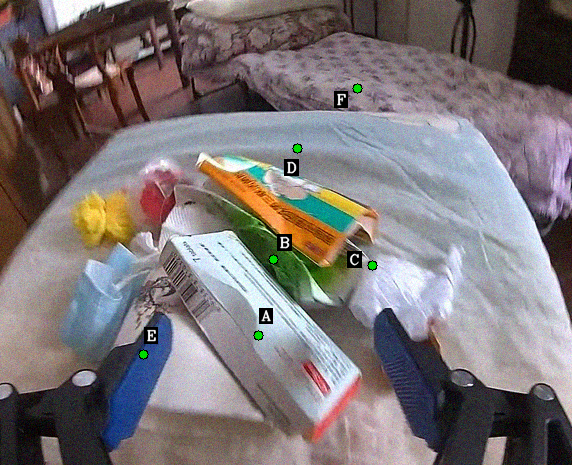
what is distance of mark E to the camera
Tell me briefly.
Mark E sits 8.3 cm from the camera.
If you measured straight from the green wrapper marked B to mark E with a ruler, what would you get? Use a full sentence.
The direct distance between the green wrapper marked B and mark E works out to 9.1 cm.
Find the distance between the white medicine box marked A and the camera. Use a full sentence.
The white medicine box marked A is at a depth of 12.1 cm.
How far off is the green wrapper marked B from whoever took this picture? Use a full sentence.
The photo places the green wrapper marked B at a depth of 16.3 cm.
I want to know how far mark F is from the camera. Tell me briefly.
Mark F is at a depth of 75.9 cm.
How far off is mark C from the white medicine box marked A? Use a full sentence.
Going straight from the white medicine box marked A to mark C covers 7.0 cm.
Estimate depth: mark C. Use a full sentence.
Looking through the camera, mark C is about 15.6 cm away.
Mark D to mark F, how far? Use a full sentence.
The segment joining mark D and mark F has a length of 60.0 cm.
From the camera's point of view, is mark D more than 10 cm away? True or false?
True.
